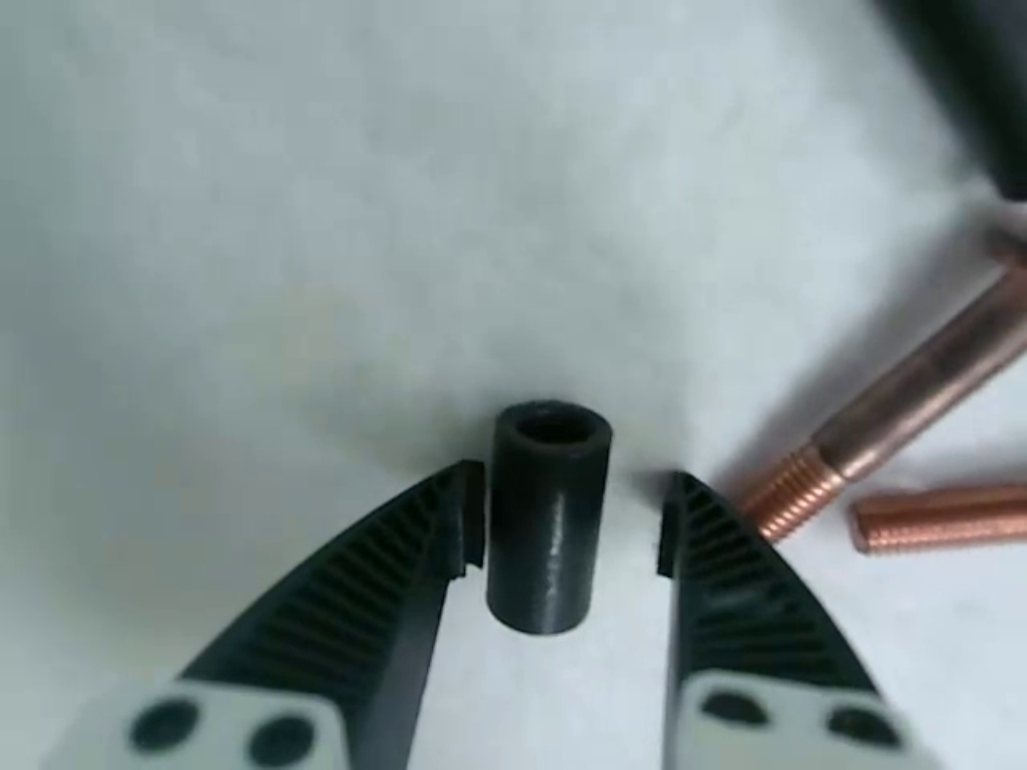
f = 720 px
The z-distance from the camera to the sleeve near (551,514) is 0.120 meters.
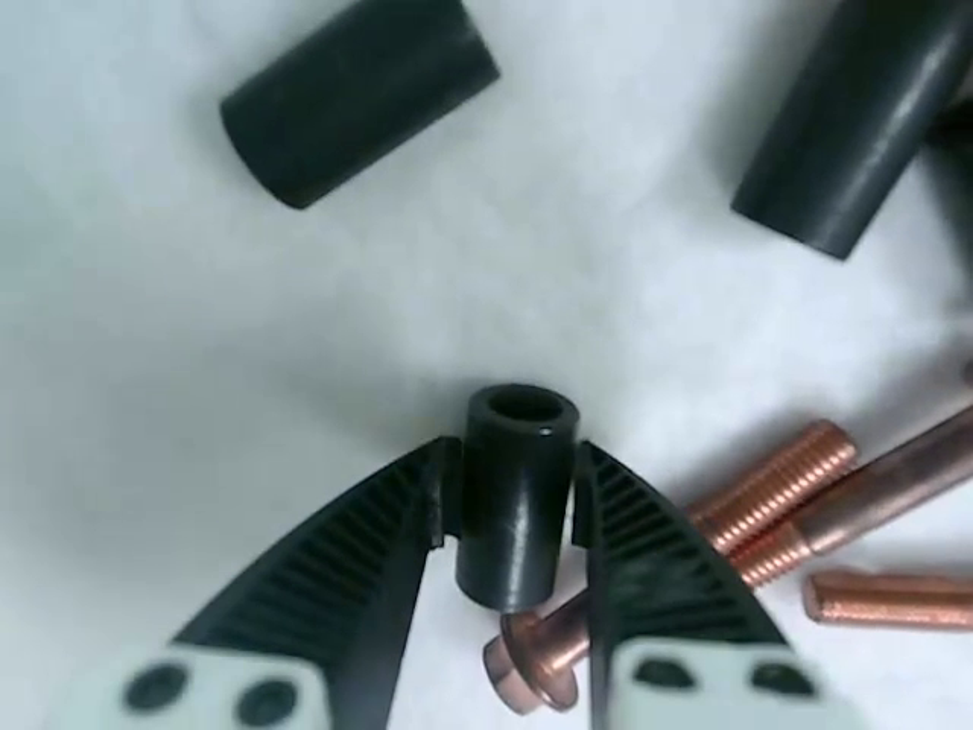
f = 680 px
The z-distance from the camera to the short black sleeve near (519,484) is 0.105 meters.
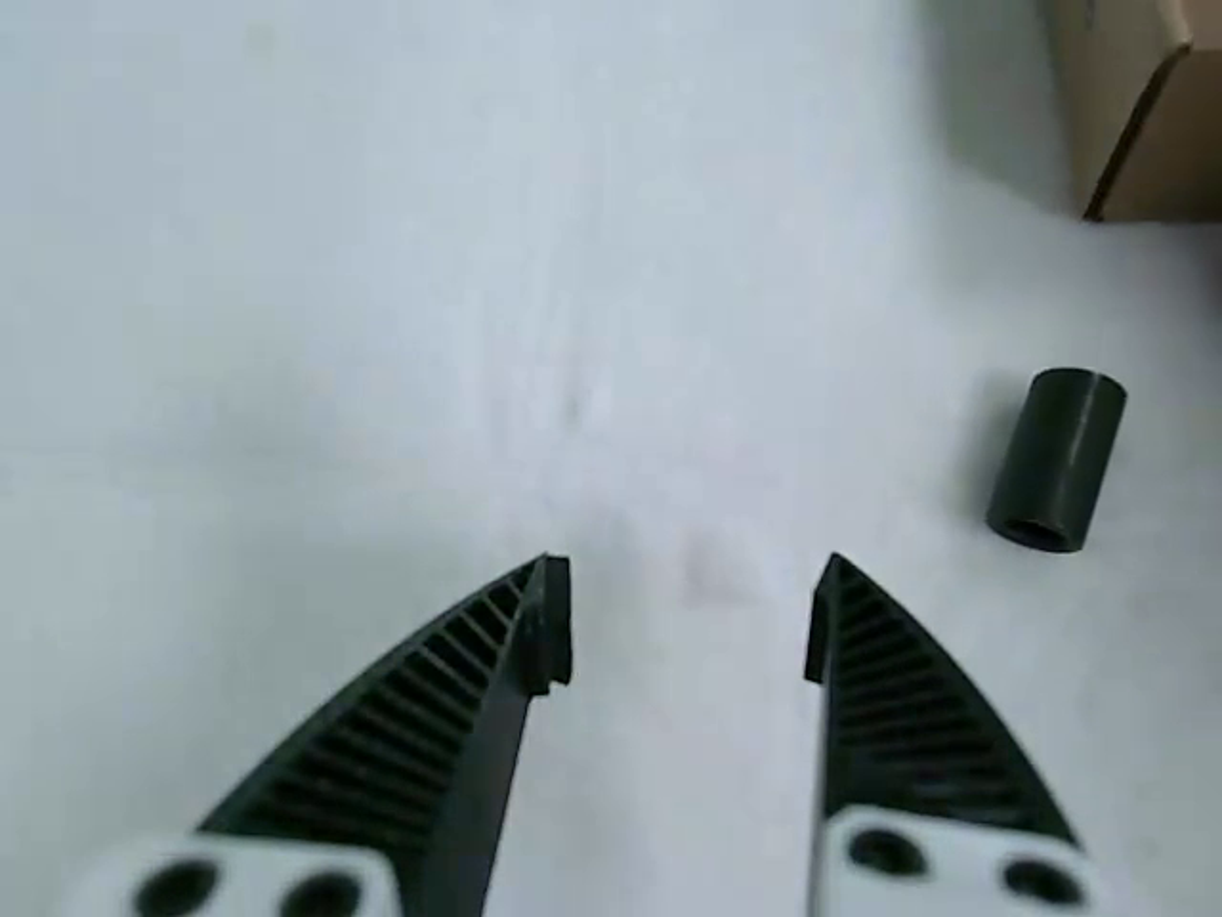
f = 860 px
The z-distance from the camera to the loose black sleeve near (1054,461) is 0.164 meters.
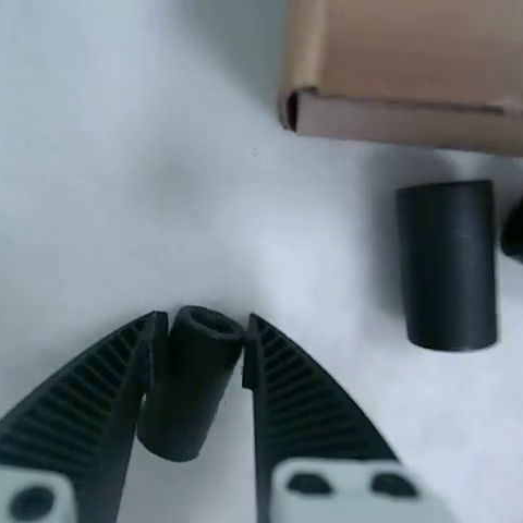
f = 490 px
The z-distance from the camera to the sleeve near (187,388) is 0.128 meters.
